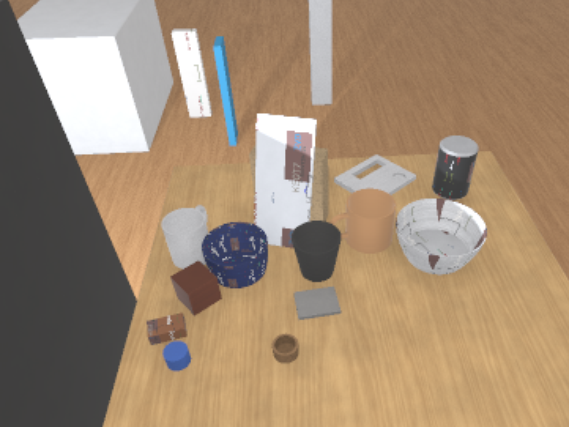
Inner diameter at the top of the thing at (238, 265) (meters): 0.102
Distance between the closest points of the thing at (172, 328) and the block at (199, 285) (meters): 0.016
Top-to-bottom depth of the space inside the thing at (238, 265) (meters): 0.058
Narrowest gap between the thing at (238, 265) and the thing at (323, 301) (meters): 0.067
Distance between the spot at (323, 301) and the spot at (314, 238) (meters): 0.118
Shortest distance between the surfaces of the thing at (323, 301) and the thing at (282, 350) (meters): 0.042
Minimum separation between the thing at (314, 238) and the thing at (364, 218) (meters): 0.022
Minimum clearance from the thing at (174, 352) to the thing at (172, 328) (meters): 0.022
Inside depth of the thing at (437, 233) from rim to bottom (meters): 0.058
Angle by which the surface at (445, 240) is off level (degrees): 2
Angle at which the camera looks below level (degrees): 39
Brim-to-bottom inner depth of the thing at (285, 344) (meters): 0.018
